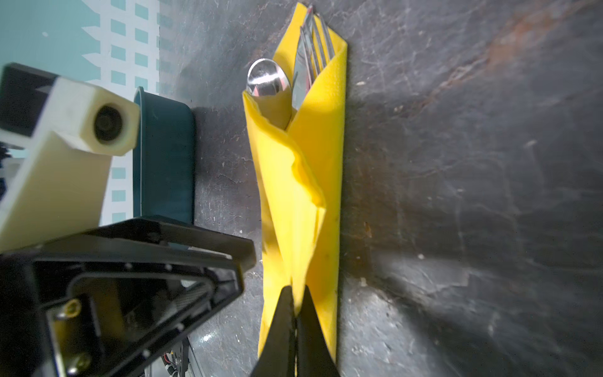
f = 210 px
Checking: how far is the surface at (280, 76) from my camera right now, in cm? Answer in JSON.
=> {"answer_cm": 14}
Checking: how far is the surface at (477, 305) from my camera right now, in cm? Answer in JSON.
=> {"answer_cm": 7}
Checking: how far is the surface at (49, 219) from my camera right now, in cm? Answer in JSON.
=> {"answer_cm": 10}
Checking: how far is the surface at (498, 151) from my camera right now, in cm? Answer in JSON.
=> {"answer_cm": 7}
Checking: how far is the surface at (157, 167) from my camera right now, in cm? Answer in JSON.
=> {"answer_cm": 28}
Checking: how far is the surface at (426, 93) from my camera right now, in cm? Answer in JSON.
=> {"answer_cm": 8}
